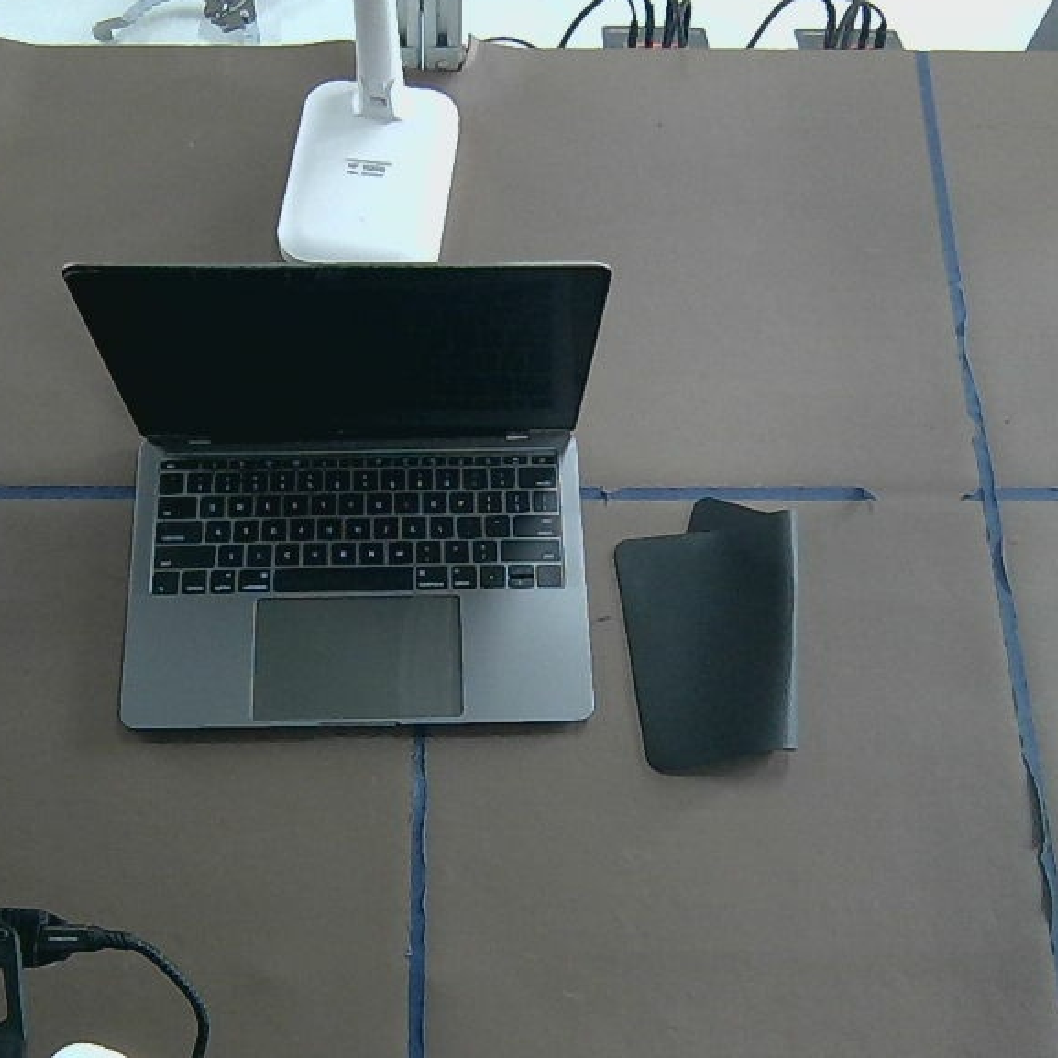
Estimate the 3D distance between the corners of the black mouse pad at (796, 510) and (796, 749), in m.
0.165
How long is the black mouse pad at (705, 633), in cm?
19.2
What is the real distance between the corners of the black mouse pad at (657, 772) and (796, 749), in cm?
9.0
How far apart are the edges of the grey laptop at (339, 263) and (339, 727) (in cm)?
34.9
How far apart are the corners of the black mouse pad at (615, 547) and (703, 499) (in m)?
0.071
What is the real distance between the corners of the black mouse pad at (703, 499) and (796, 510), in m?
0.064
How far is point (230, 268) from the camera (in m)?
0.949
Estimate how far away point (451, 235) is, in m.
0.976
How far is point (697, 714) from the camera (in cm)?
83.3
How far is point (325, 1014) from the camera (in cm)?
77.1
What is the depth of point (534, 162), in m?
1.002
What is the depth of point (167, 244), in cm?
97.4
